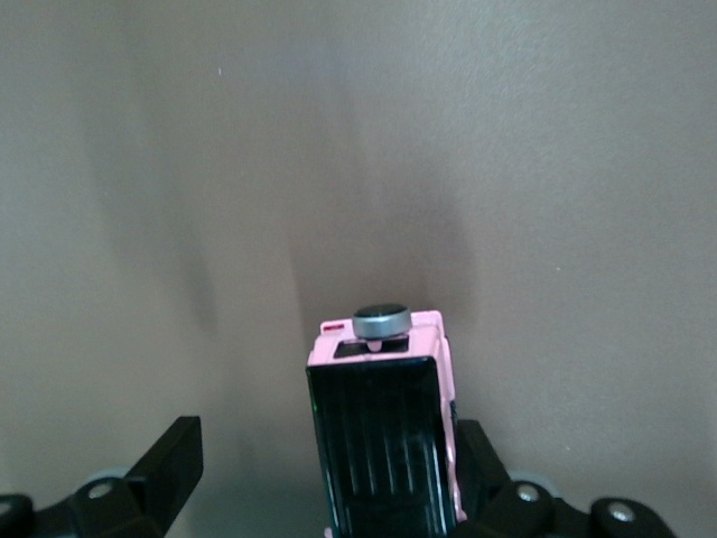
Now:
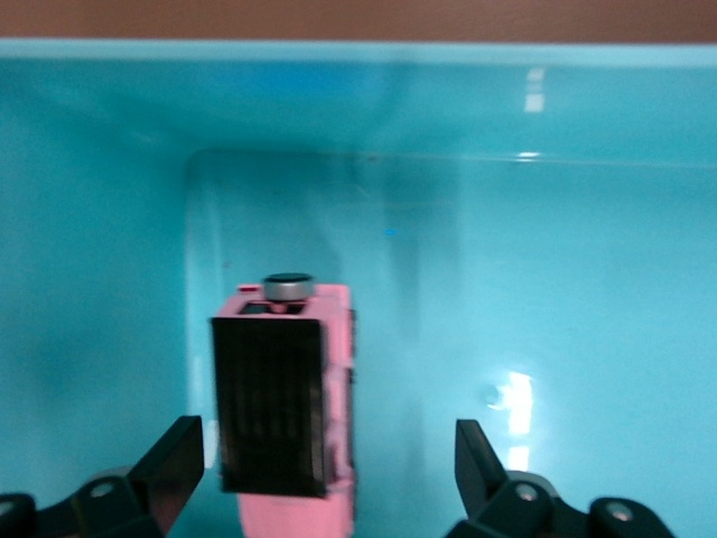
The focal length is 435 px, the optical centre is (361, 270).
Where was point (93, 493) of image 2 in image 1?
on the gripper
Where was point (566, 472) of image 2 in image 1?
out of view
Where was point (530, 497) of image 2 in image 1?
on the gripper
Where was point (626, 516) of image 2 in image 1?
on the gripper
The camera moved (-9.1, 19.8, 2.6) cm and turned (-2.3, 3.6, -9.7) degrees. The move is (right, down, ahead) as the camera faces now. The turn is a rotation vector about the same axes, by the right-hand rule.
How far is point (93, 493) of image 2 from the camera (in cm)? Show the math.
Same point in image 1: it moves with the camera, so can't triangulate
Depth by eye ≈ 10.4 cm
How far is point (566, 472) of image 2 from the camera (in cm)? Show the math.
Same point in image 1: out of view, so can't triangulate
Depth by eye ≈ 20.0 cm
